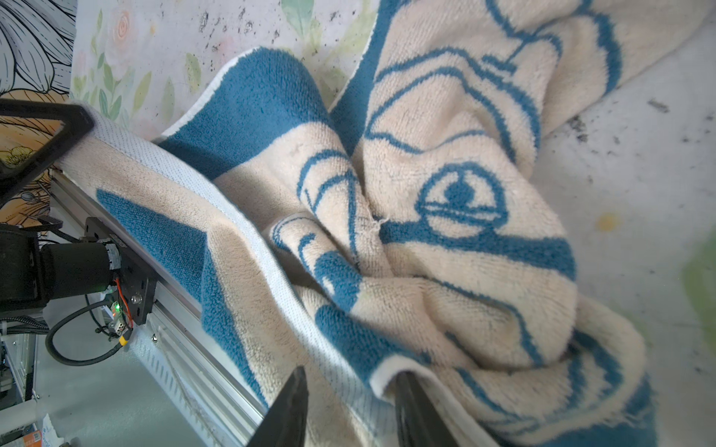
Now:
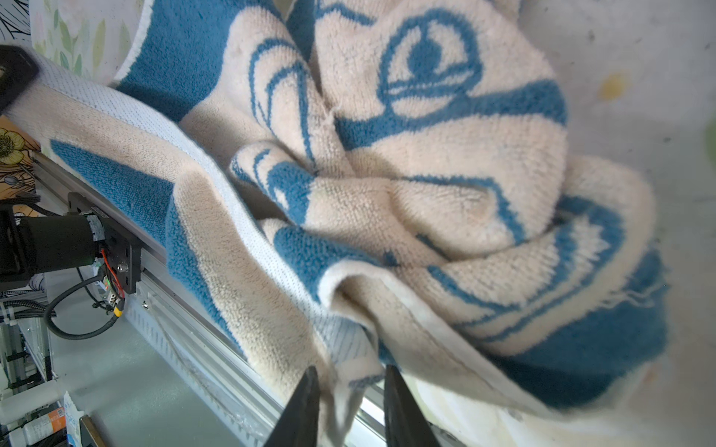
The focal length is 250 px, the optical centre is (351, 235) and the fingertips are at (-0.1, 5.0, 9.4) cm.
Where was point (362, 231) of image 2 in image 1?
[403, 332]
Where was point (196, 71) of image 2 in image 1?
[242, 141]
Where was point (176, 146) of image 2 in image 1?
[211, 204]
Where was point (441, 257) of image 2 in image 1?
[468, 358]
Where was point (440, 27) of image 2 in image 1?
[474, 177]
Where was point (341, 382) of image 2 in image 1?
out of view
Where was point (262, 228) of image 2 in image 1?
[300, 297]
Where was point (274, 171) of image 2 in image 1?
[323, 262]
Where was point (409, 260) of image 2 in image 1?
[442, 361]
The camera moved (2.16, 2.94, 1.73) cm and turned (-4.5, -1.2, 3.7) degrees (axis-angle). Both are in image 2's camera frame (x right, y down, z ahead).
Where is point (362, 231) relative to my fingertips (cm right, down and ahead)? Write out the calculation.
Same point in image 1: (403, 332)
Lens distortion: small, but non-square pixels can throw off triangulation
Depth ≈ 8.8 cm
Right of the camera = (x − centre x) × depth / focal length = (362 − 351) × 8.8 / 250 = 0.4 cm
Down from the camera = (y − centre y) × depth / focal length = (231 − 235) × 8.8 / 250 = -0.1 cm
From the fingertips = (right, down, depth) − fingertips = (0.4, -0.1, 8.8) − (-0.1, 5.0, 9.4) = (0.5, -5.1, -0.6) cm
Between the fingers? no
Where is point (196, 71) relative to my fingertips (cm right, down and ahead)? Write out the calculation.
Same point in image 1: (242, 141)
Lens distortion: small
With the camera's turn undone = (242, 141) rotated by (4.5, 1.2, -3.7) degrees = (238, 126)
Shift in y = 126 − 71 = 55 px
Pixels from centre = 126 − 235 = -109 px
Depth = (focal length × move down − pixels from centre × move ahead) / shift = (250 × 2.94 − (-109) × 1.73) / 55 = (735 − (-188.57)) / 55 = 923.57 / 55 = 16.8 cm
Right of the camera ≈ -10.4 cm
Down from the camera ≈ -10.4 cm
From the fingertips = (right, down, depth) − fingertips = (-10.4, -10.4, 16.8) − (-0.1, 5.0, 9.4) = (-10.3, -15.4, 7.4) cm
Between the fingers? no
